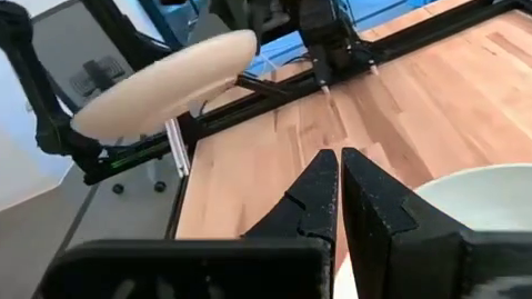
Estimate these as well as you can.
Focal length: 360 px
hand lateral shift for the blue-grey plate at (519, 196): right 12 centimetres
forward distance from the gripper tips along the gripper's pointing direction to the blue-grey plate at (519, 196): 9 centimetres
